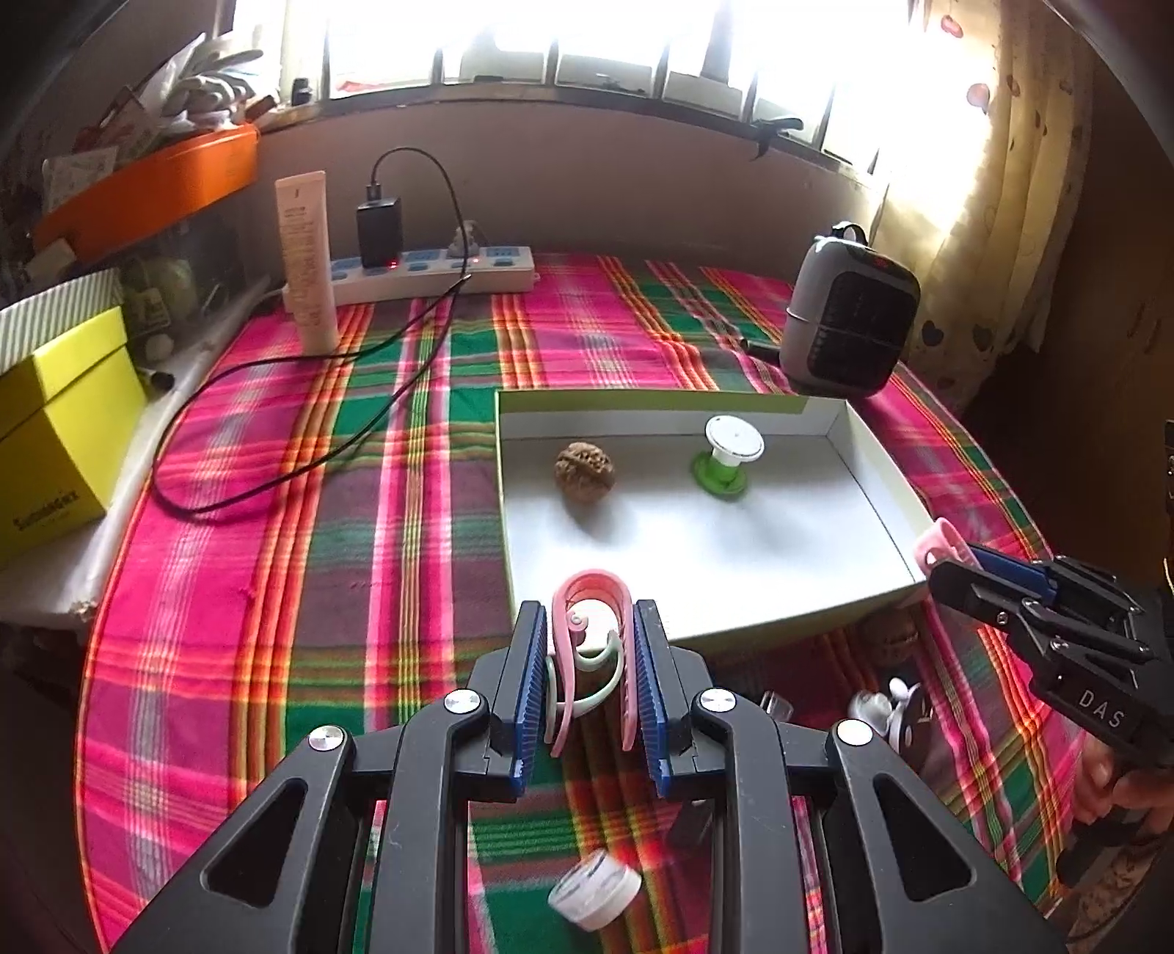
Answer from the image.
If a robot sorting these two by position mixed up its rule and ordered them left-to-right instead of right-to-left, which comes first, the cream tube or the white cap seen at <595, 889>?
A) the white cap
B) the cream tube
=> B)
If a gradient fades the image to black at its bottom edge, which of the power strip or the walnut would be dimmed more?
A) the walnut
B) the power strip
=> A)
If the image were rotated 90 degrees clockwise, would the cream tube be below or above the white-and-green spool?
A) below
B) above
=> B)
Reading the photo row by row from the bottom, which of the white cap seen at <595, 889> or the white-and-green spool would you reach first?
A) the white-and-green spool
B) the white cap
=> B)
If a tracker's offset is estimated x minus true x (rightward positive), and it put the estimate on the power strip when the truth was the white-and-green spool, is the offset positive or negative?
A) negative
B) positive
=> A)
